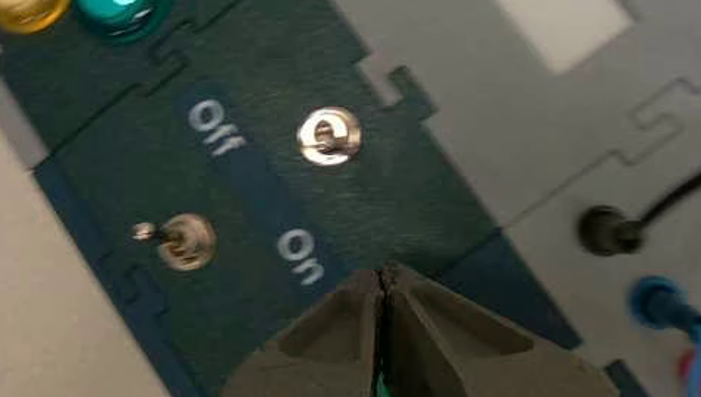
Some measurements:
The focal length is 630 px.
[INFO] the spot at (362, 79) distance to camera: 17.7 cm
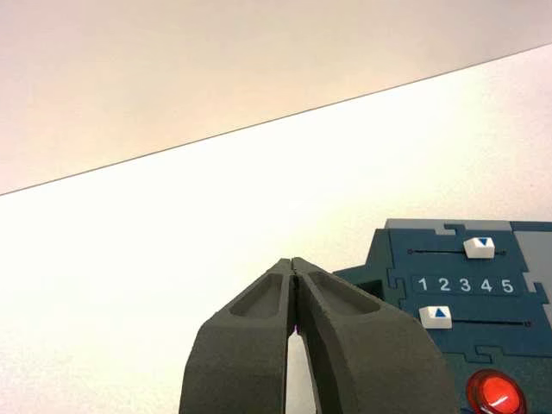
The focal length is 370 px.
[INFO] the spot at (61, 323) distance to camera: 28.3 cm
